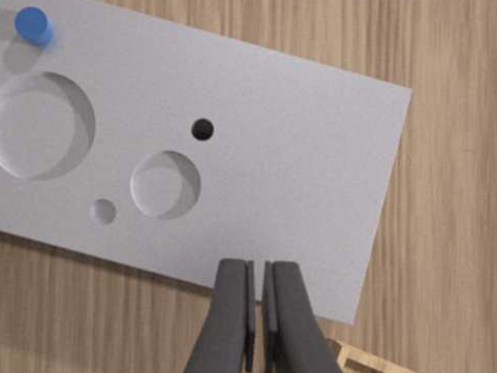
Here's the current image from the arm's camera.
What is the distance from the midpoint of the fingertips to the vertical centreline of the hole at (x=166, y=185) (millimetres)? 47
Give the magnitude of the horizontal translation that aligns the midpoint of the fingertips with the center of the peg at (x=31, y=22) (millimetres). 131
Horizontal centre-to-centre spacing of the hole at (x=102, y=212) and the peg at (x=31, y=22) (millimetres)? 82
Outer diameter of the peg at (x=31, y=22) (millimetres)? 13
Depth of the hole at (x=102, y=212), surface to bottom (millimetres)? 5
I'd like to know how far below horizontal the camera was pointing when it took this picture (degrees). 83
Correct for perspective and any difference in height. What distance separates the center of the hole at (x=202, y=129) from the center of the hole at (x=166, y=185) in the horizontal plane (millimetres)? 28
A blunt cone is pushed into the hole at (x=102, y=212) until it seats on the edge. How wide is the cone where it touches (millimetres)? 11
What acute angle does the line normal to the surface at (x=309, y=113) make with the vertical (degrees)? 0
